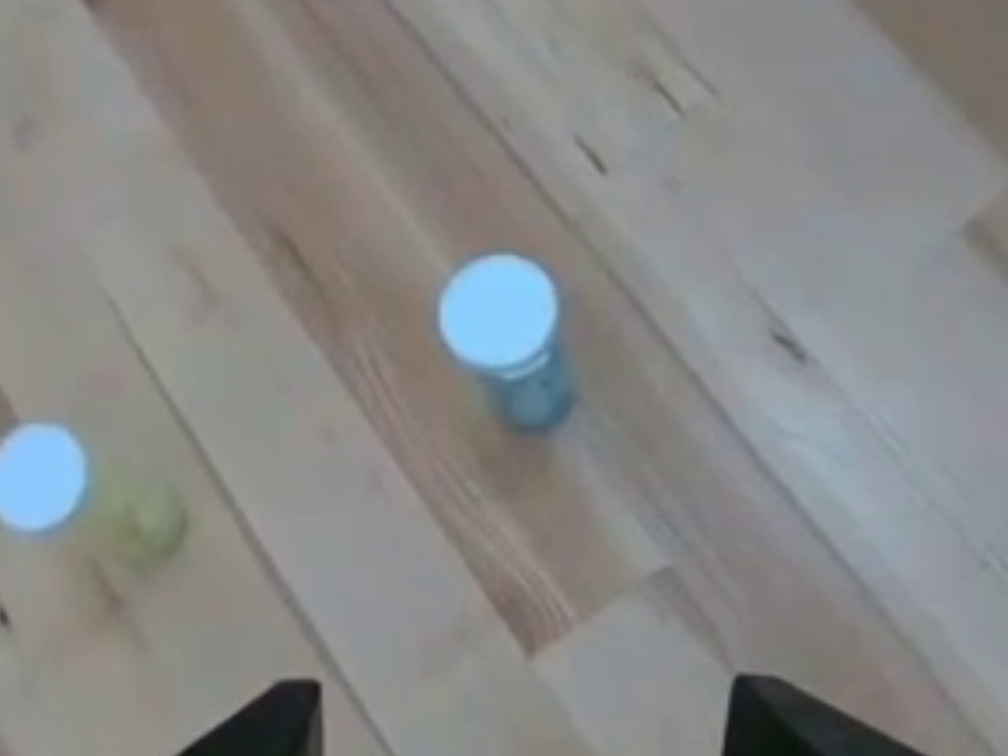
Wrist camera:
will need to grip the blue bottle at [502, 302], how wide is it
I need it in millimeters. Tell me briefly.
The real-world width of the blue bottle at [502, 302] is close to 24mm.
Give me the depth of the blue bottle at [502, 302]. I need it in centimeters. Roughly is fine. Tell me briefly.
The depth of the blue bottle at [502, 302] is 25cm.
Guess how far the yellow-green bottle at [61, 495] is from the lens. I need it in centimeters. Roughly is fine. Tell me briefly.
Measured from the camera, the yellow-green bottle at [61, 495] is 27cm away.
